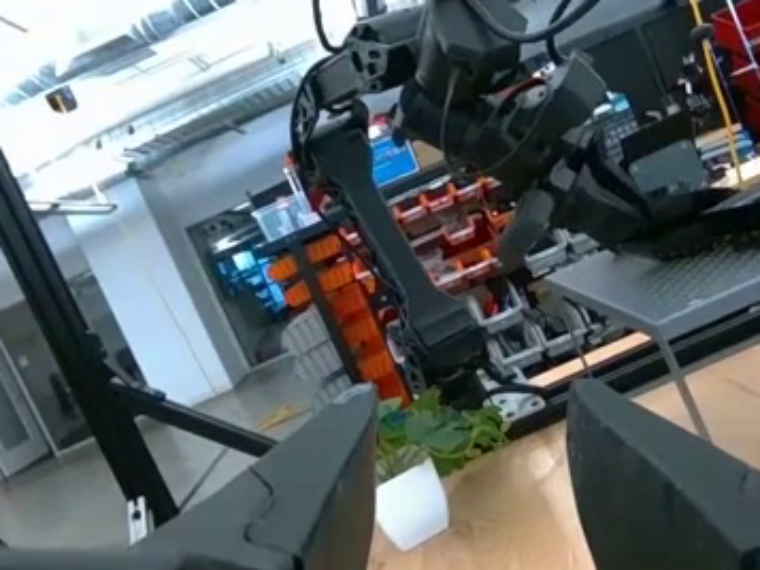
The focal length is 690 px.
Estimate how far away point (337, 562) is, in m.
0.074
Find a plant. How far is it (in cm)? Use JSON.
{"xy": [435, 432], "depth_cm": 60.6}
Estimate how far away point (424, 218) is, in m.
2.269
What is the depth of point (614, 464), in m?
0.086
